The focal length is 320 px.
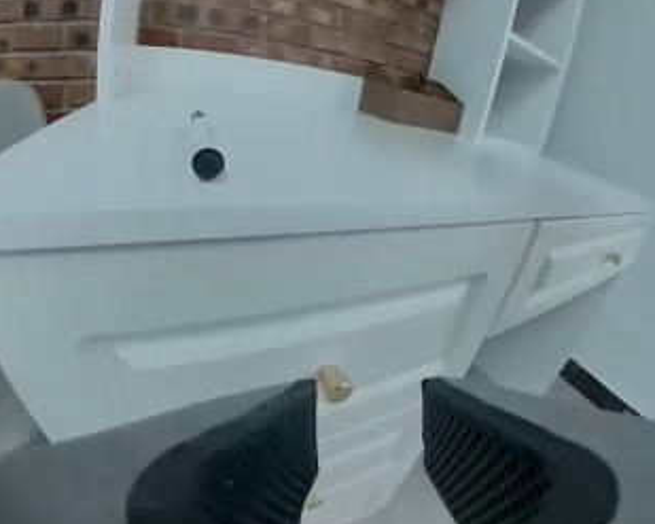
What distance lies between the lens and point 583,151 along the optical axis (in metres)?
0.823

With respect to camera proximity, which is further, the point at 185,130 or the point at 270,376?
the point at 185,130

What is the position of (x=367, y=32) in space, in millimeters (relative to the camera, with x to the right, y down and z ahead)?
(91, -590, 699)

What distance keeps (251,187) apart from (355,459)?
0.352 metres

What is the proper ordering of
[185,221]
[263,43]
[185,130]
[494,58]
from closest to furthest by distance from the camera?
1. [185,221]
2. [185,130]
3. [494,58]
4. [263,43]

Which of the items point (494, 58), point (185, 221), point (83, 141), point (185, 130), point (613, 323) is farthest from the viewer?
point (613, 323)

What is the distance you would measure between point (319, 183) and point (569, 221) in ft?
0.892

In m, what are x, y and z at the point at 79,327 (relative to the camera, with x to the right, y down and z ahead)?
(-0.115, 0.032, 0.133)

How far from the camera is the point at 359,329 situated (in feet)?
0.720

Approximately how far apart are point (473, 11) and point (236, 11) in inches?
21.73

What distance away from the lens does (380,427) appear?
33.7 cm

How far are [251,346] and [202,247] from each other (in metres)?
0.074

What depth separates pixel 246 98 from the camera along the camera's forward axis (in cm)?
53.7

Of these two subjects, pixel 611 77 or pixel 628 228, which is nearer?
pixel 628 228

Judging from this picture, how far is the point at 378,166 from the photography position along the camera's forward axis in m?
0.249

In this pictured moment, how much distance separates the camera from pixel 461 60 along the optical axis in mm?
640

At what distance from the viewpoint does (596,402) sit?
91.0cm

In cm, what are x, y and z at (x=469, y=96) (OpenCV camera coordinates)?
(32.7, -38.6, 63.9)

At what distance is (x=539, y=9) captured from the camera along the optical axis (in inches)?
24.65

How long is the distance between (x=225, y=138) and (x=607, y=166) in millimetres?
1123

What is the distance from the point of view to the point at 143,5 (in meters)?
0.497

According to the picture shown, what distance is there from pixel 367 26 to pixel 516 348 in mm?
1041

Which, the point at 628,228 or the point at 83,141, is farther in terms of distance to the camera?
the point at 628,228
